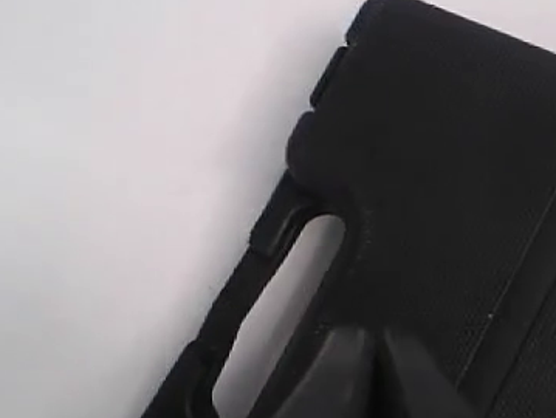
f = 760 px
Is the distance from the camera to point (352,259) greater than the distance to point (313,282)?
No
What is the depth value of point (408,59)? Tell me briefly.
In this image, the depth of point (408,59) is roughly 10.9 inches.
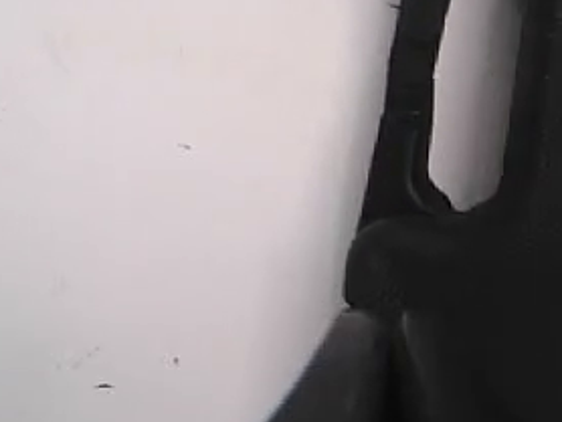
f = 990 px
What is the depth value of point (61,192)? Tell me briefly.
In this image, the depth of point (61,192) is roughly 14.2 inches.
